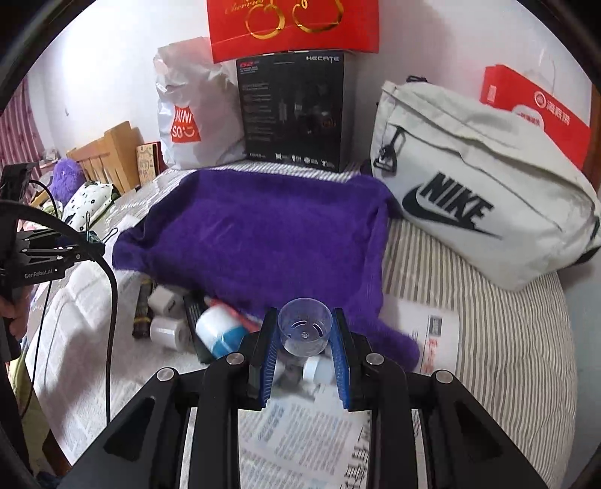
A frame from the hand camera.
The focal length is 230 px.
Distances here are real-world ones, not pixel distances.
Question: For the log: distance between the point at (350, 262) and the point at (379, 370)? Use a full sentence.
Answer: The point at (350, 262) and the point at (379, 370) are 0.190 m apart.

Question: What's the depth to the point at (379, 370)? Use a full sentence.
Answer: Seen from the camera, the point at (379, 370) lies at a depth of 0.068 m.

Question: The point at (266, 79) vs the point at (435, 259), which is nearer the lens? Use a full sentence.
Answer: Comparing the point at (266, 79) and the point at (435, 259), the smaller distance from the camera belongs to the point at (435, 259).

